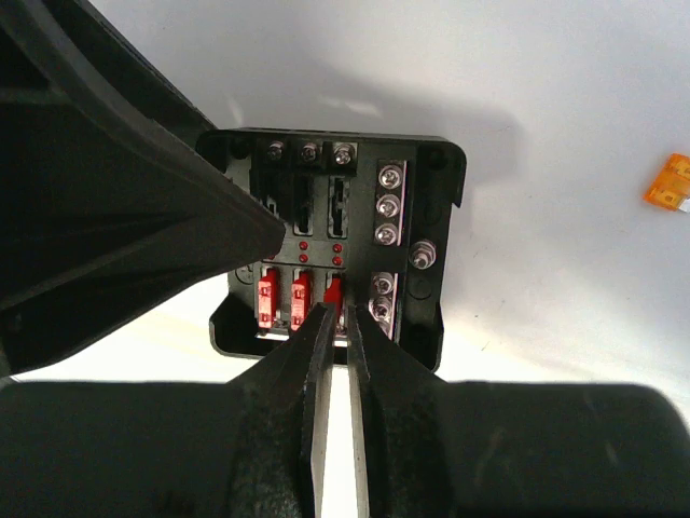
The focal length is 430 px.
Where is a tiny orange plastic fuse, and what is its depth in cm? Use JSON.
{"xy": [670, 191], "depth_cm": 15.8}
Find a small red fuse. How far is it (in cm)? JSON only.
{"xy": [266, 286], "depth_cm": 16.1}
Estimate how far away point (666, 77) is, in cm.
14.5
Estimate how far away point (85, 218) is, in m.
0.089
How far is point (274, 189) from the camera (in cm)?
15.2
